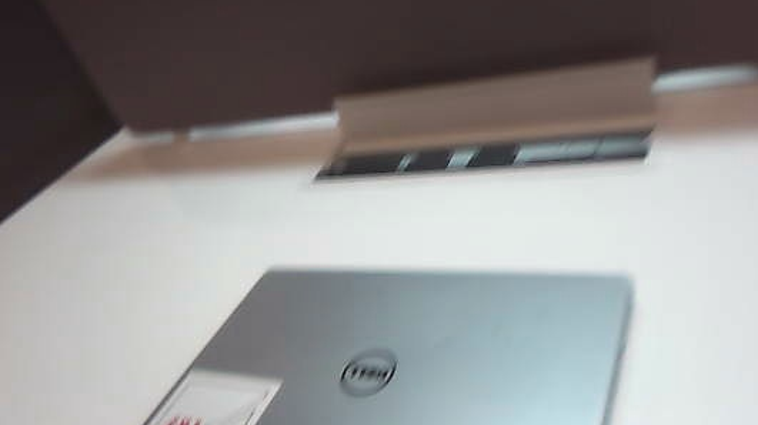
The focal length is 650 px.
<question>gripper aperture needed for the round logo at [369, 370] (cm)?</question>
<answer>The round logo at [369, 370]: about 4.1cm.</answer>
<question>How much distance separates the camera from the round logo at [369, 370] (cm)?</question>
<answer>45.3cm.</answer>
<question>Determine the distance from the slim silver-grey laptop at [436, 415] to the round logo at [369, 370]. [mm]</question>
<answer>About 71mm, straight-line.</answer>
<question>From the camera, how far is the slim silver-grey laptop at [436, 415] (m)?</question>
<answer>Approximately 0.403m.</answer>
